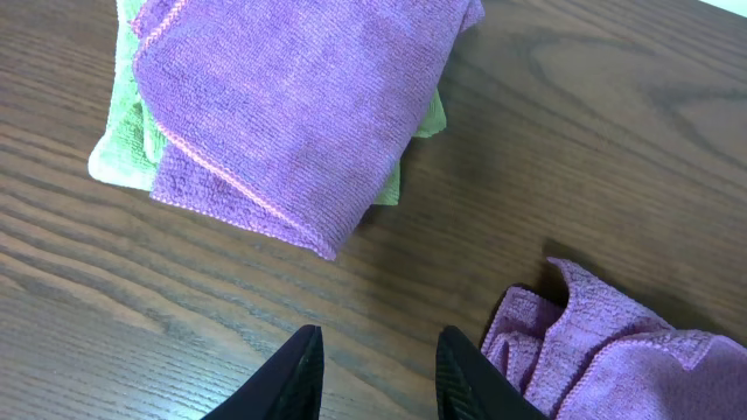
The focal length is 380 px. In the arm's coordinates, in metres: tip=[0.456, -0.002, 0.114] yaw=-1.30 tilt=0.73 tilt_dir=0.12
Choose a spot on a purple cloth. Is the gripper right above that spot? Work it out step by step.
Purple cloth: pixel (260, 69)
Going straight down, the gripper lands at: (345, 326)
Offset right in the image: about -0.044 m
Offset up in the image: about 0.109 m
Image right, in the arm's axes = (cos(yaw), sin(yaw)) = (cos(-1.30), sin(-1.30)) = (0.267, -0.964)
Image up, in the arm's axes = (-sin(yaw), cos(yaw)) = (0.964, 0.267)
Move = offset right * image right + offset up * image up = -0.044 * (0.267, -0.964) + 0.109 * (0.964, 0.267) = (0.093, 0.072) m
Goal = tip + move = (0.456, -0.002) + (0.093, 0.072) = (0.549, 0.070) m
Length of the move = sqrt(0.093^2 + 0.072^2) = 0.118 m
Lined up (within 0.02 m)? 0.118 >= 0.02, so no
